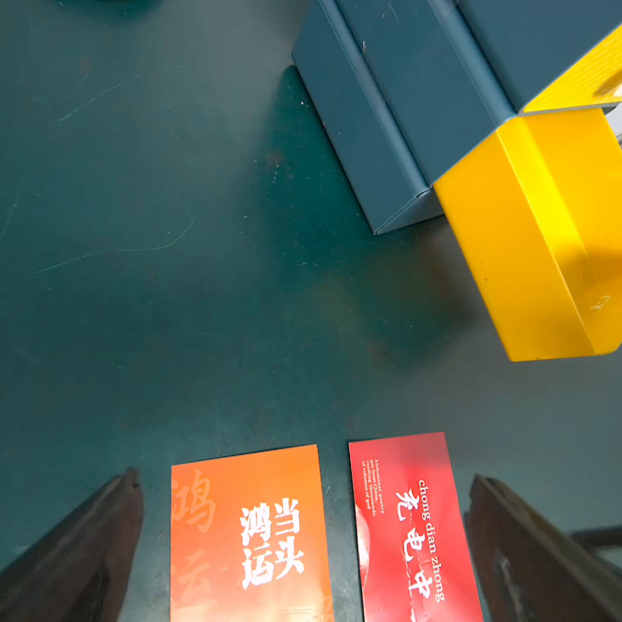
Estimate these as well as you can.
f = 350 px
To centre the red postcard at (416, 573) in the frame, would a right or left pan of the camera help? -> Right.
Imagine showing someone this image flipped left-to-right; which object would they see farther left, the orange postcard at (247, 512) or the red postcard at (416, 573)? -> The red postcard.
